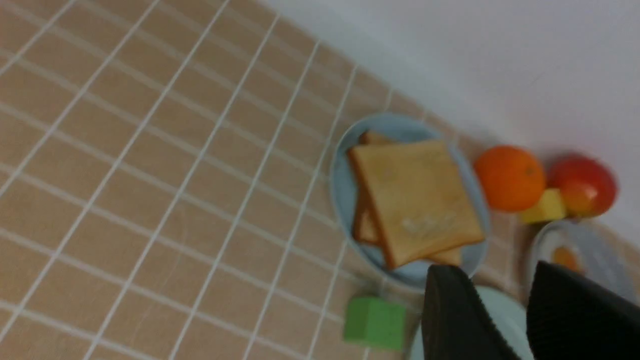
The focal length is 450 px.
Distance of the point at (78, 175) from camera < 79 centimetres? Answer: Yes
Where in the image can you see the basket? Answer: Basket not visible
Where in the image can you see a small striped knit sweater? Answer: Not found
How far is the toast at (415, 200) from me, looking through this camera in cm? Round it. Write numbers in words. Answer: Forty-eight centimetres
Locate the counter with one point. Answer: (124, 175)
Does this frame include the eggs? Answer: No
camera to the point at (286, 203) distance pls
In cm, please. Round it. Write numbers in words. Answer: Forty-two centimetres
